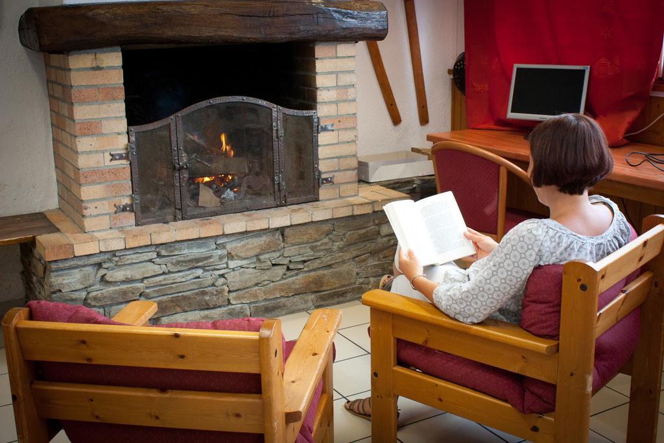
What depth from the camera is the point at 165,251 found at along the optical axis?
312cm

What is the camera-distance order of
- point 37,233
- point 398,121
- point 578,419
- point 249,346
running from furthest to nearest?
1. point 398,121
2. point 37,233
3. point 578,419
4. point 249,346

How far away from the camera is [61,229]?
10.2 ft

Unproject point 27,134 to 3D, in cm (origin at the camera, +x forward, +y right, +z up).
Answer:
(333, -140, 40)

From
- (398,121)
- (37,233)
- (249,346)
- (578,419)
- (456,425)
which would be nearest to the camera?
(249,346)

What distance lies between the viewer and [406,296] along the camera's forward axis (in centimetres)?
221

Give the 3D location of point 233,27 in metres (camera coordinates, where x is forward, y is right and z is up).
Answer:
(3.08, -0.42, 0.83)

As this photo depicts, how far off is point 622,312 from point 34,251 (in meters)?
2.38

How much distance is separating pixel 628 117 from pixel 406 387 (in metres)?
2.12

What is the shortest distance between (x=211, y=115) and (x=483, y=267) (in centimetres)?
170

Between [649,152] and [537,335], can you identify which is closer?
[537,335]

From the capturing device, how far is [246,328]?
5.56 ft

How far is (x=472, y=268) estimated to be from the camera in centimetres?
204

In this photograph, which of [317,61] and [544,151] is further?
[317,61]

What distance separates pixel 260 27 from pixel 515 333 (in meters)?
1.91

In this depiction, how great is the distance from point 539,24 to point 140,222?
2.33 meters

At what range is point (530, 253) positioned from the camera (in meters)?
1.75

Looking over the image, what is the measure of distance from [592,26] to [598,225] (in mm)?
2074

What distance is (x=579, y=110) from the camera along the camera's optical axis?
11.8 ft

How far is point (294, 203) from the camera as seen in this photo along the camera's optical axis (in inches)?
137

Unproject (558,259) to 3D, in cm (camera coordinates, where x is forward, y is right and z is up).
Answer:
(178, 56, -9)

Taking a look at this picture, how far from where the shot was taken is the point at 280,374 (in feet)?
5.07

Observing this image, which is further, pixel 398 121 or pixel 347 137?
pixel 398 121
